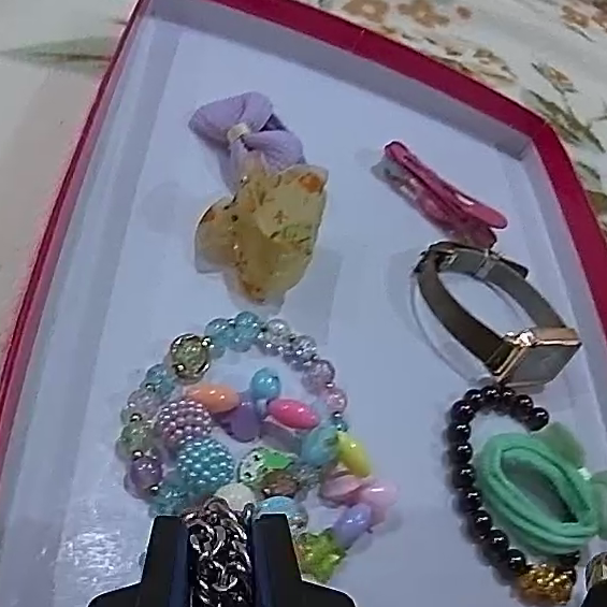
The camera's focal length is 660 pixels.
(1) In the image, to move the red-rimmed white tray near (x=57, y=532) to the metal-banded wristwatch, is the direction down or up?
Solution: up
(2) Relative to the red-rimmed white tray near (x=57, y=532), is the pink hair clip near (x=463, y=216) closer to or farther from the camera?
Solution: farther
(3) Horizontal direction for moving the yellow charm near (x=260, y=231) to the metal-banded wristwatch? (left/right)
Solution: right
(4) Does the yellow charm exceed the width that fits between gripper fingers opened to 2.5 in?
Solution: no
